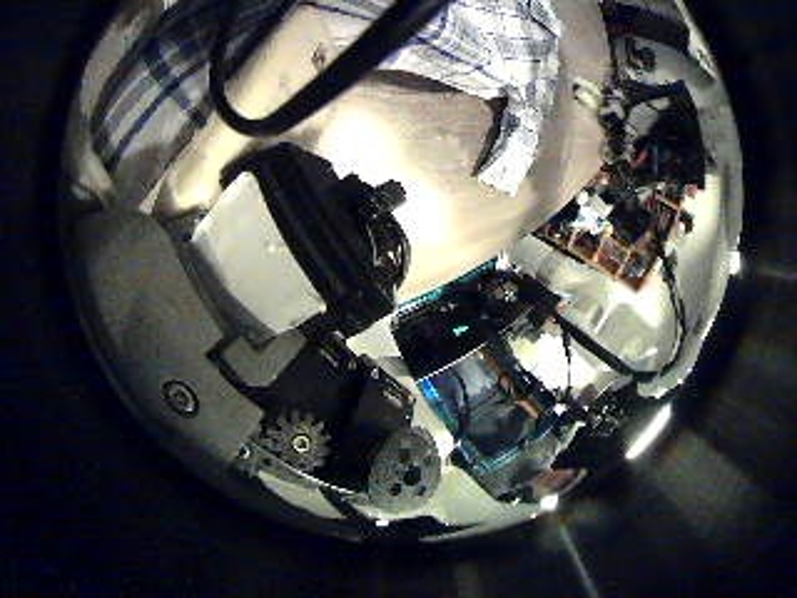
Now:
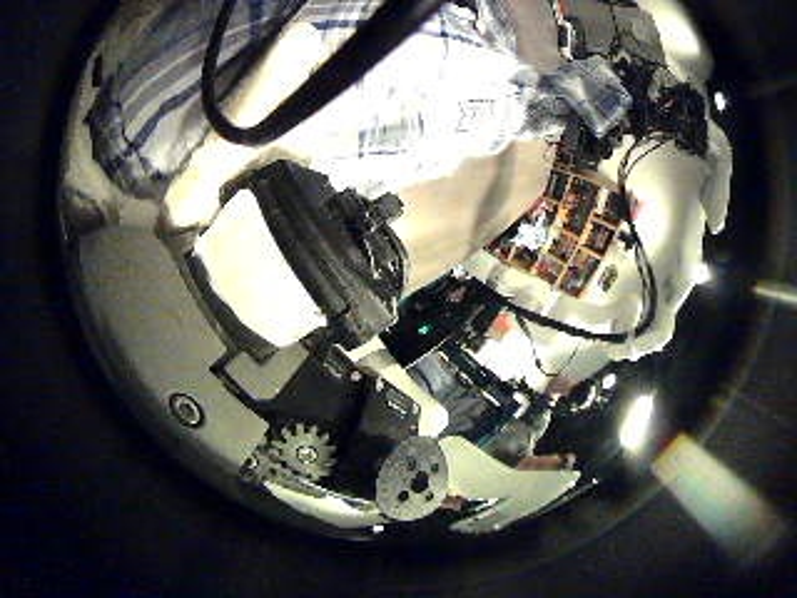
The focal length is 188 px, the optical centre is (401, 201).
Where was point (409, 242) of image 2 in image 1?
[409, 227]
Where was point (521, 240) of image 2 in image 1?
[582, 223]
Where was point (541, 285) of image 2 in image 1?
[601, 277]
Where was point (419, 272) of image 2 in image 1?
[435, 267]
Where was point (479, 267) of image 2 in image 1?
[528, 258]
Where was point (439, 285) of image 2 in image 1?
[480, 279]
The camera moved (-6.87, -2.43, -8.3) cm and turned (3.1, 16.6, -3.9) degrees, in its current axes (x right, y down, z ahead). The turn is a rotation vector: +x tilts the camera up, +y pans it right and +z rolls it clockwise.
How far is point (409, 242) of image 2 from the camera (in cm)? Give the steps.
Same point in image 1: (409, 227)
Lens distortion: small
Corrected for the turn = (409, 227) rotated by (-3.1, -16.6, 3.9) degrees = (351, 237)
Shift in x = 351 - 409 = -58 px
Pixels from centre = 351 - 401 = -50 px
Depth = (focal length * move right - pixels from centre * move ahead) / shift = (188 * (-6.87) - (-50) * (-8.3)) / (-58) = (-1291.56 - 415) / (-58) = -1706.56 / (-58) = 29.4 cm
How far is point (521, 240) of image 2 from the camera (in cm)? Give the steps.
Same point in image 1: (582, 223)
Lens distortion: too large to triangulate
Depth ~ 156.8 cm
